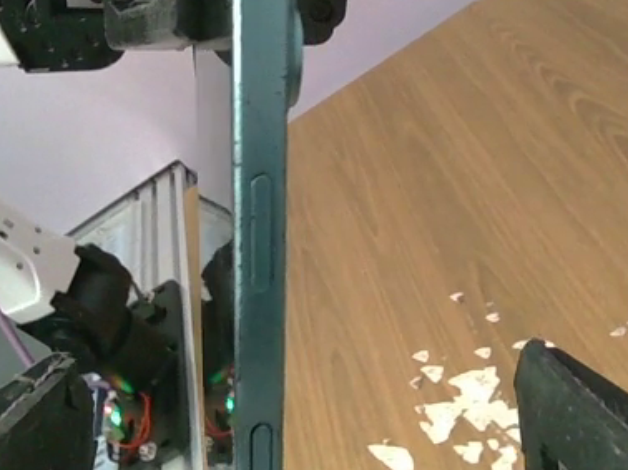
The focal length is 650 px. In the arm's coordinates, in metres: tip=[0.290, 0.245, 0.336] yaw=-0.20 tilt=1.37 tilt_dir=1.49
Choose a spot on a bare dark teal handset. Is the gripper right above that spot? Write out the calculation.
Bare dark teal handset: at (246, 60)
Going straight down, the gripper lands: below the picture
Error right in the picture ≈ 0.013 m
Error up in the picture ≈ 0.026 m
Picture right, in the arm's axes = (cos(yaw), sin(yaw)) = (cos(-0.20), sin(-0.20)) = (0.980, -0.199)
Picture up, in the arm's axes = (-sin(yaw), cos(yaw)) = (0.199, 0.980)
Move = error right × picture right + error up × picture up = 0.013 × (0.980, -0.199) + 0.026 × (0.199, 0.980) = (0.018, 0.023) m
New position = tip + move = (0.290, 0.245) + (0.018, 0.023) = (0.308, 0.268) m
Distance to move = √(0.018² + 0.023²) = 0.029 m
Lined up (within 0.02 m)? 0.029 ≥ 0.02, so no
